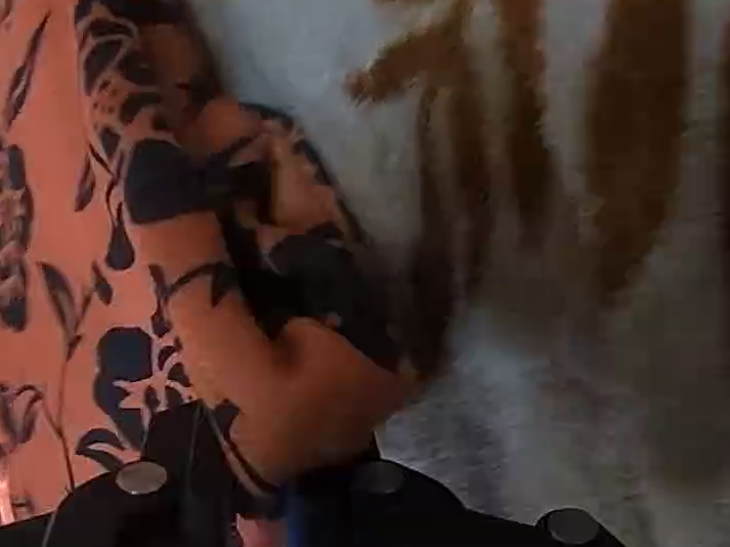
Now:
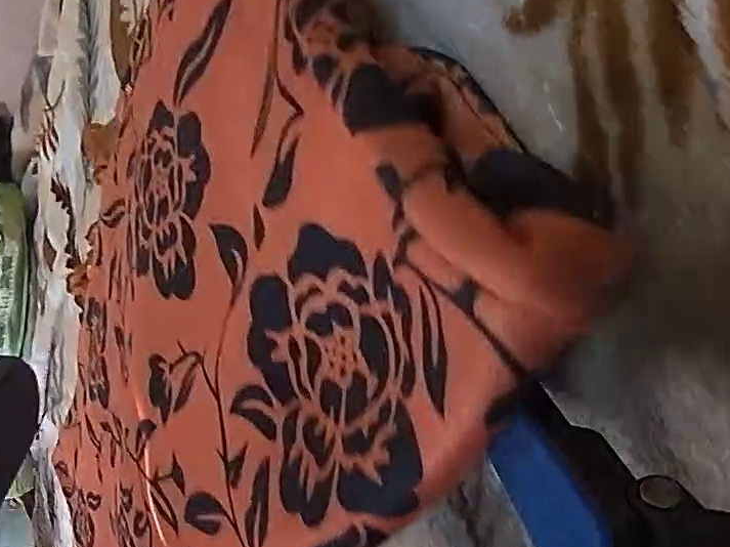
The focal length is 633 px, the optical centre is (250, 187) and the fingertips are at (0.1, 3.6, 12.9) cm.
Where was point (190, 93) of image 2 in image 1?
[16, 124]
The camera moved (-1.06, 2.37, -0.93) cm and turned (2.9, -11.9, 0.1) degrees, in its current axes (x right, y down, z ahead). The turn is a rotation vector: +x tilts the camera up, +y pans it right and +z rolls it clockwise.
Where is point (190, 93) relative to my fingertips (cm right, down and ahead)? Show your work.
In image 1: (16, 124)
Lens distortion: small
With the camera's turn undone = (16, 124) rotated by (-2.9, 11.9, -0.1) degrees = (157, 159)
Shift in y = 159 - 93 = 66 px
Pixels from centre = 159 - 187 = -28 px
Depth = (focal length * move down - pixels from centre * move ahead) / shift = (633 * 2.37 - (-28) * (-0.93)) / 66 = (1500.21 - 26.04) / 66 = 1474.17 / 66 = 22.3 cm
Right of the camera = (x - centre x) * depth / focal length = (190 - 250) * 22.3 / 633 = -2.1 cm
Down from the camera = (y - centre y) * depth / focal length = (93 - 187) * 22.3 / 633 = -3.3 cm
From the fingertips = (right, down, depth) - fingertips = (-2.1, -3.3, 22.3) - (0.1, 3.6, 12.9) = (-2.2, -6.9, 9.4) cm
Would closing now pinch that exact spot? no
